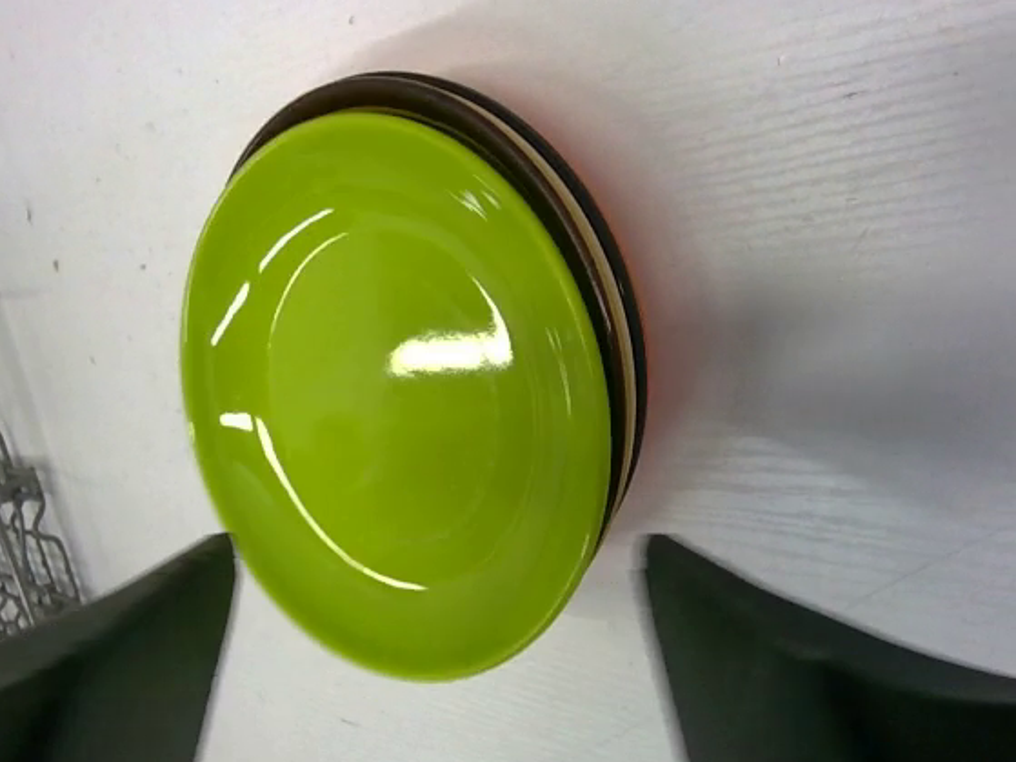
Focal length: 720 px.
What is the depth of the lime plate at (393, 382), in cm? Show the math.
Physical span ≈ 13.7 cm
Edges: (305, 124), (486, 668)
Apparent span = √((486 - 305)² + (668 - 124)²) = 573 px
Depth = focal length × physical span / apparent span = 720 × 13.7 / 573 = 17.2 cm
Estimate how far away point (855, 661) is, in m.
0.08
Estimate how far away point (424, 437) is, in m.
0.18
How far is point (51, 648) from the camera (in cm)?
8.8
